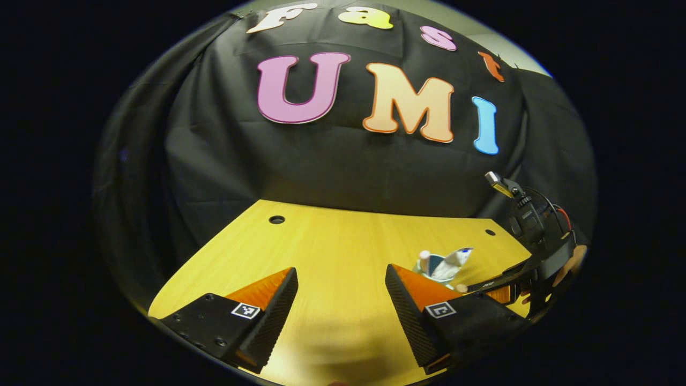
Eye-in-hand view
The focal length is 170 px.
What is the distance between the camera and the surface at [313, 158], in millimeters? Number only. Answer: 545
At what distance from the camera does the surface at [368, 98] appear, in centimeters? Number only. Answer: 46
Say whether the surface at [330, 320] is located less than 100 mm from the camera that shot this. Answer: no
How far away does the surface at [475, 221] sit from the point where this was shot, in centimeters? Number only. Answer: 62
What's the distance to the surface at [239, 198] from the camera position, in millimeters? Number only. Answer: 571
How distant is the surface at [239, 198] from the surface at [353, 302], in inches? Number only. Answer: 22
